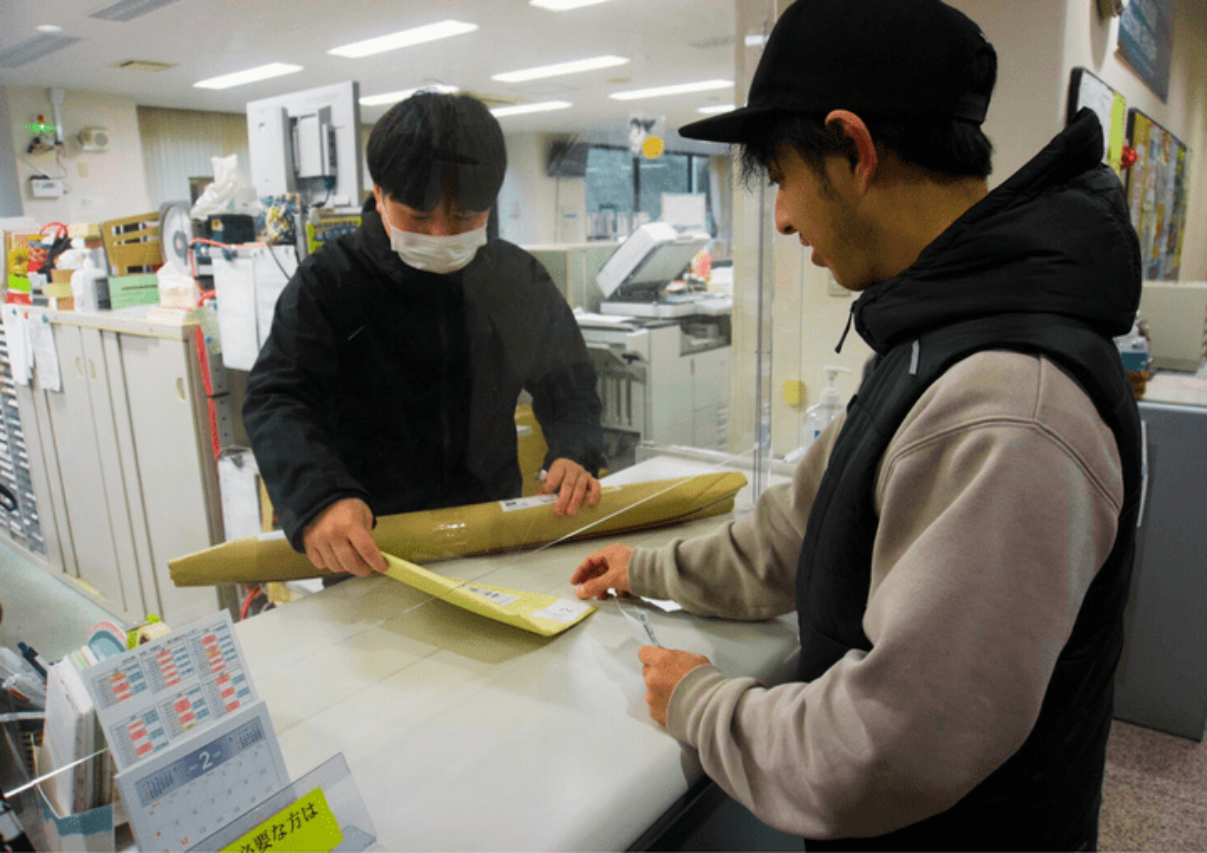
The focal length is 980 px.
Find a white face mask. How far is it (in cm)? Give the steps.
Position in the image: (436, 248)
Edge pixels: (391, 245), (483, 245)
Size in pixels = 483 - 391 = 92 px
True size ≈ 12.1 cm
Depth = focal length · true size / size in pixels = 980 · 12.1 / 92 = 128.9 cm
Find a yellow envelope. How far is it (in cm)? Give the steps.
Position in the image: (495, 600)
Edge pixels: (386, 570), (580, 620)
Size in pixels = √((580 - 386)² + (620 - 570)²) = 200 px
True size ≈ 25.8 cm
Depth = focal length · true size / size in pixels = 980 · 25.8 / 200 = 126.4 cm
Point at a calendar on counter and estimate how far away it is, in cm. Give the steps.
Position in the image: (186, 734)
Edge pixels: (171, 634), (202, 838)
Size in pixels = √((202 - 171)² + (838 - 634)²) = 206 px
True size ≈ 18.7 cm
Depth = focal length · true size / size in pixels = 980 · 18.7 / 206 = 89.0 cm
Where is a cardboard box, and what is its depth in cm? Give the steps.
Position in the image: (475, 532)
Edge pixels: (173, 572), (741, 486)
Size in pixels = √((741 - 173)² + (572 - 486)²) = 574 px
True size ≈ 84.9 cm
Depth = focal length · true size / size in pixels = 980 · 84.9 / 574 = 145.0 cm
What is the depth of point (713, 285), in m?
2.13
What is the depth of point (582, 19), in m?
1.22
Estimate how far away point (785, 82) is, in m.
1.01
